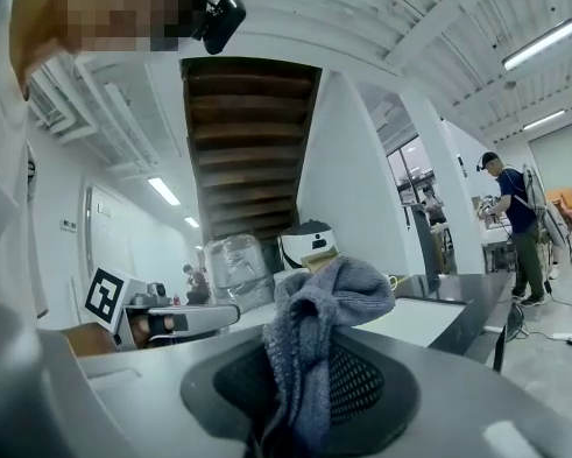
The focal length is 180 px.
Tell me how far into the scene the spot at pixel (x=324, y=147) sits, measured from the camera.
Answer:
1.73 m or so.
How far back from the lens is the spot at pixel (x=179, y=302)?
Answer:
It's about 3.57 m away.
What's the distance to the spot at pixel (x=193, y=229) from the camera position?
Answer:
About 4.79 m.
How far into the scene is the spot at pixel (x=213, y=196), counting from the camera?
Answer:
Close to 2.13 m.
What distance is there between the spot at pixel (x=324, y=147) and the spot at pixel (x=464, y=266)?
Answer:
I'd say 1.90 m.
